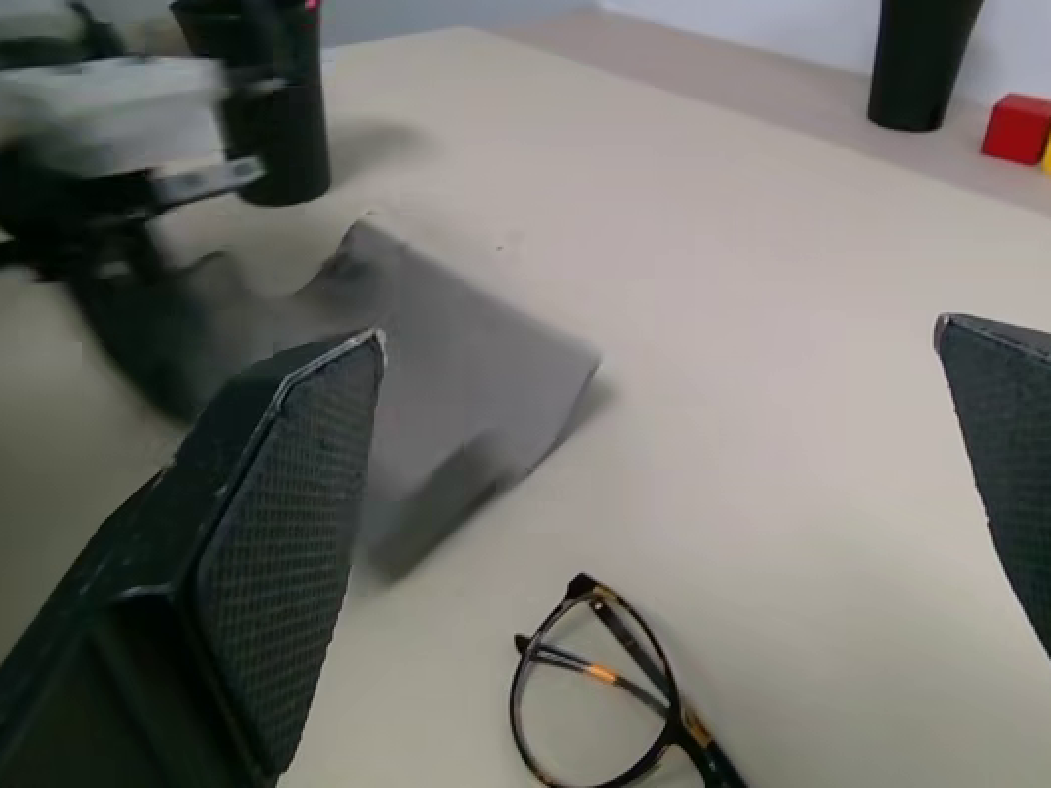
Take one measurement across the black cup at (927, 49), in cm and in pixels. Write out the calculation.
True span ≈ 6.4 cm
Edges: (879, 44), (964, 53)
Apparent span = √((964 - 879)² + (53 - 44)²) = 85 px
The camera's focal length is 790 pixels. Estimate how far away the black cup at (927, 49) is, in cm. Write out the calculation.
Distance = focal length · true span / apparent span = 790 · 6.4 / 85 = 59.5 cm
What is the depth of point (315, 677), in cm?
7.5
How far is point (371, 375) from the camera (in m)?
0.096
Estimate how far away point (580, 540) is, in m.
0.267
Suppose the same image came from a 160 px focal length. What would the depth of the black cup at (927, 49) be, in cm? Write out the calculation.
Distance = focal length · true span / apparent span = 160 · 6.4 / 85 = 12.0 cm
